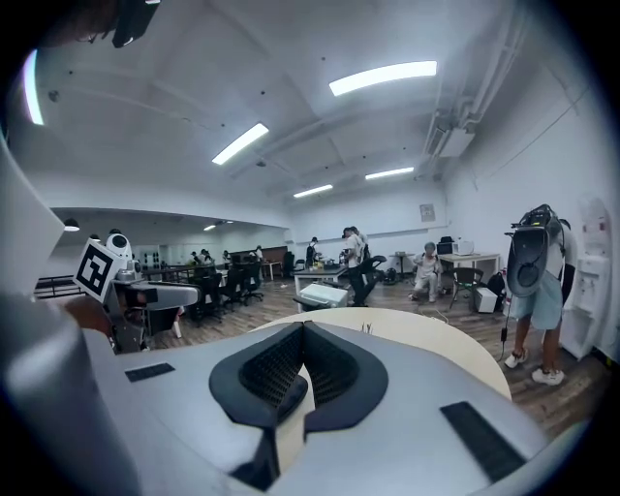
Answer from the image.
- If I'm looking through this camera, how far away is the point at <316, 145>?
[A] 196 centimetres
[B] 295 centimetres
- [B]
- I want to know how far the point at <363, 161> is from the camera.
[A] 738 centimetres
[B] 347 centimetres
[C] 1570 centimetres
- [B]
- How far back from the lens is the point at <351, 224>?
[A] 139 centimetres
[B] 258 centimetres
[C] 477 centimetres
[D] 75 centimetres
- [C]
